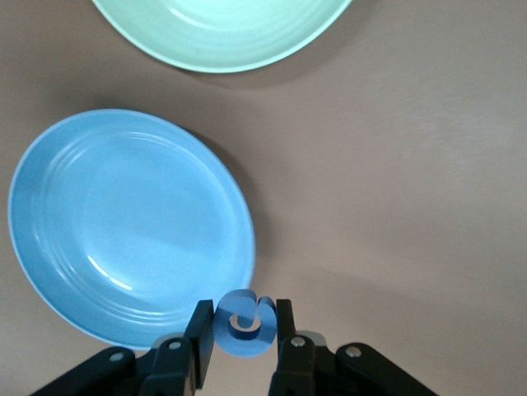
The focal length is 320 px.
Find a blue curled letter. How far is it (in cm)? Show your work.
Pixel: (242, 342)
Opposite edges: (244, 289), (244, 356)
Size in the image = 356 − 289 = 67 px
Physical size ≈ 3.1 cm
Distance from the camera = focal length × physical size ÷ size in the image = 320 × 3.1 ÷ 67 = 14.8 cm
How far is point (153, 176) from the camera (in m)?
0.261
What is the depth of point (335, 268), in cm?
27.2
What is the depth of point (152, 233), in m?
0.274
